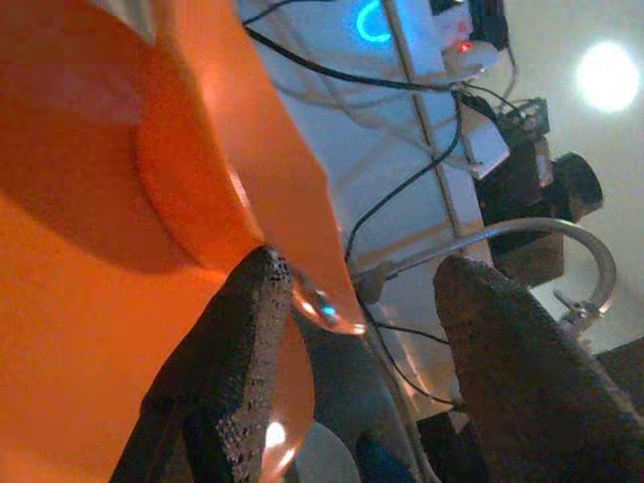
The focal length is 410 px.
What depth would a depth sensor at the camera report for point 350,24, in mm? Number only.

434

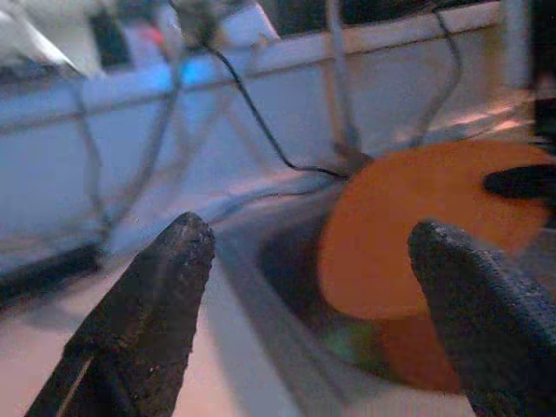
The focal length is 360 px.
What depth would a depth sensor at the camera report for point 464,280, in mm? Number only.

77

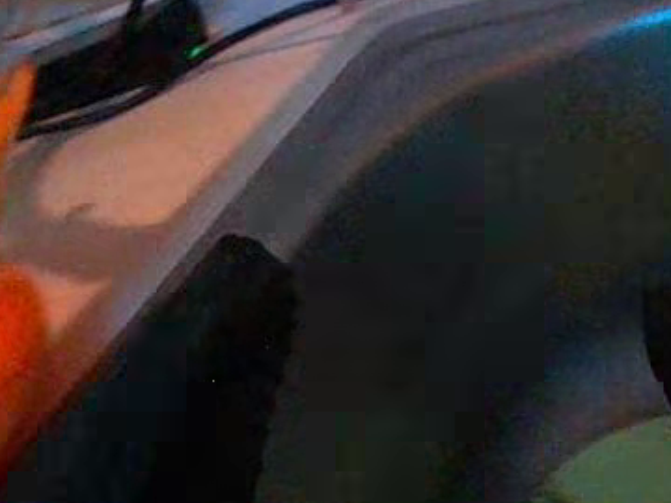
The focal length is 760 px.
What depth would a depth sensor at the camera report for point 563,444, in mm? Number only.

316

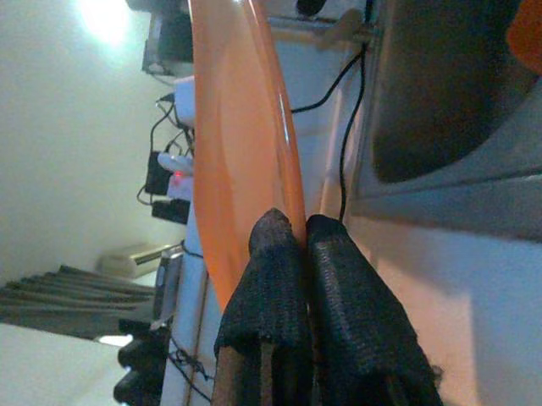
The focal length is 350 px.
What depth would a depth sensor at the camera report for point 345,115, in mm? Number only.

531

